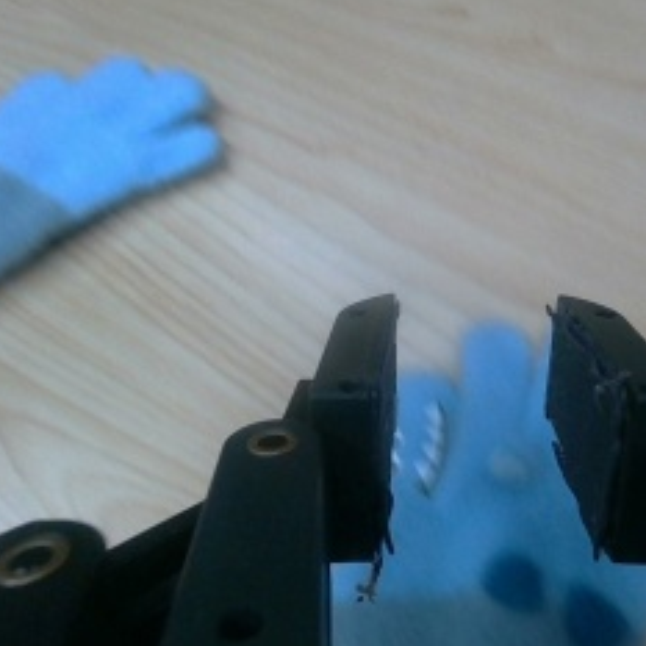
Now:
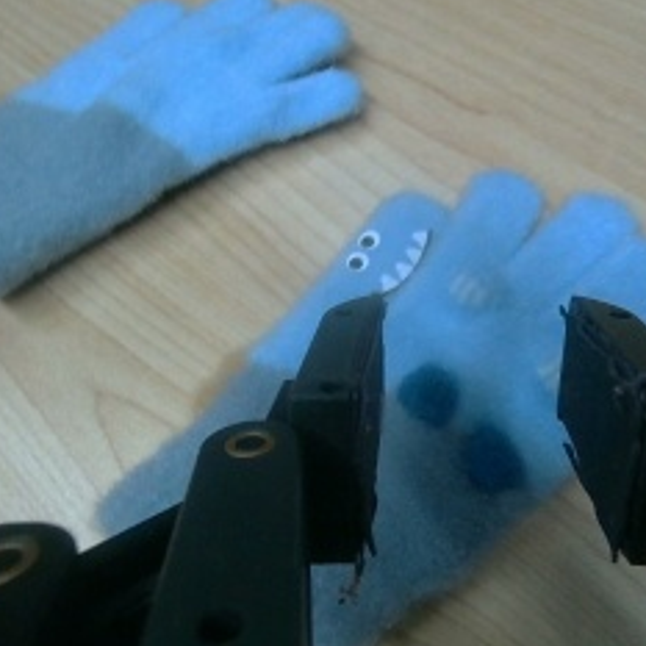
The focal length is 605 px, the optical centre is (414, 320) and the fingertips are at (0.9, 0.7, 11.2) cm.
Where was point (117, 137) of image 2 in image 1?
[4, 194]
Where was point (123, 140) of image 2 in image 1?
[9, 196]
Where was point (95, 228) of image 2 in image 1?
out of view
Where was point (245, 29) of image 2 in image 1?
[117, 94]
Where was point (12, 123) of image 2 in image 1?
out of view
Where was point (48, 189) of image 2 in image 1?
out of view
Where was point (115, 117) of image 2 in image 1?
[1, 177]
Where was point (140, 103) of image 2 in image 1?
[23, 164]
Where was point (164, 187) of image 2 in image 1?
[49, 234]
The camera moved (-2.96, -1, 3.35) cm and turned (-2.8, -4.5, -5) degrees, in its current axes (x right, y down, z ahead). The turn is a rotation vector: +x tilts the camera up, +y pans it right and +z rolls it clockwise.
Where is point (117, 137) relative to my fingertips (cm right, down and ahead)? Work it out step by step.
Same point in image 1: (4, 194)
Lens distortion: small, but the shift is too small to rely on once the turn is undone
Depth ≈ 16.0 cm
Right of the camera = (x - centre x) · depth / focal length = (117 - 414) · 16.0 / 605 = -7.9 cm
Down from the camera = (y - centre y) · depth / focal length = (137 - 320) · 16.0 / 605 = -4.8 cm
Offset = (right, down, depth) - fingertips = (-7.9, -4.8, 16.0) - (0.9, 0.7, 11.2) = (-8.8, -5.5, 4.8) cm
Between the fingers? no
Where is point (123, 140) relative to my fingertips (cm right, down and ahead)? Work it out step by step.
Same point in image 1: (9, 196)
Lens distortion: too large to triangulate
Depth ≈ 16.0 cm
Right of the camera = (x - centre x) · depth / focal length = (123 - 414) · 16.0 / 605 = -7.7 cm
Down from the camera = (y - centre y) · depth / focal length = (140 - 320) · 16.0 / 605 = -4.8 cm
Offset = (right, down, depth) - fingertips = (-7.7, -4.8, 16.0) - (0.9, 0.7, 11.2) = (-8.6, -5.5, 4.8) cm
Between the fingers? no
